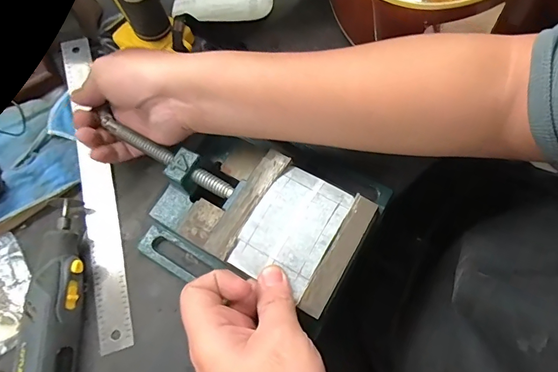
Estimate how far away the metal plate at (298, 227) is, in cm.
32.3
